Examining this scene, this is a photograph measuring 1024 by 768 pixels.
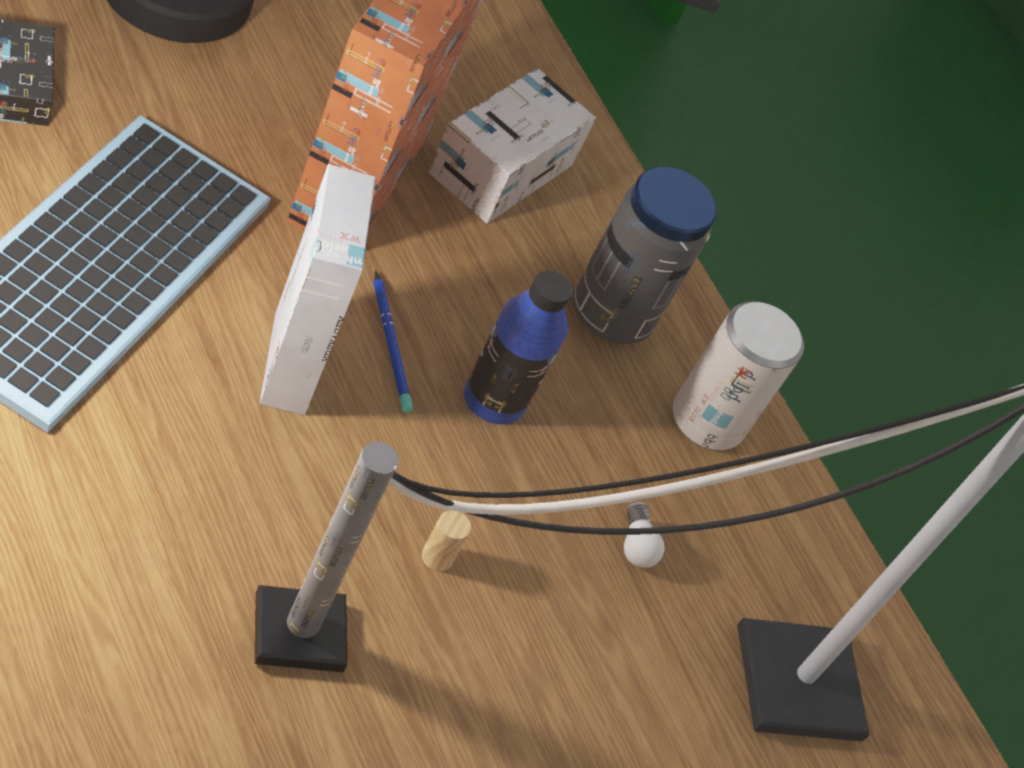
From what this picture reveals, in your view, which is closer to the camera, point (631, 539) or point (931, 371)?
point (631, 539)

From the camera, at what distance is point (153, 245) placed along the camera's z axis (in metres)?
1.484

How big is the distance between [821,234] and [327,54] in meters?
1.609

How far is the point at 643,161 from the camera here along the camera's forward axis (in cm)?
312.8

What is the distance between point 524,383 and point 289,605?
0.265m

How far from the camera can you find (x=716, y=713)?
1.408 metres

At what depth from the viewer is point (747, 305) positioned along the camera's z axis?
1.501m

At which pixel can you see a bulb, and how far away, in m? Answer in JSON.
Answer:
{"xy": [642, 545], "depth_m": 1.445}

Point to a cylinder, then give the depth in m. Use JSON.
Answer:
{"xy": [446, 540], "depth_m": 1.376}

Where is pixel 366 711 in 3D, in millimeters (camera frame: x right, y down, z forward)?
(-101, 227, 1317)

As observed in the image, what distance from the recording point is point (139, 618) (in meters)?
1.304

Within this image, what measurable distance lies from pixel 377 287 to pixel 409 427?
0.134 metres

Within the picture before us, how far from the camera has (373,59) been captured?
141.6 cm

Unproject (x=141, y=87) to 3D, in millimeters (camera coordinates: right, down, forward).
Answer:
(-313, -251, 1605)

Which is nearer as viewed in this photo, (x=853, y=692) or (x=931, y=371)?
(x=853, y=692)

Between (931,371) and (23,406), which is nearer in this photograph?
(23,406)

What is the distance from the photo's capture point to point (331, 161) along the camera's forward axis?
150.2cm

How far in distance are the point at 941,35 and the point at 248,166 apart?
2323 mm

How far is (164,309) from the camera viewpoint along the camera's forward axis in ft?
4.793
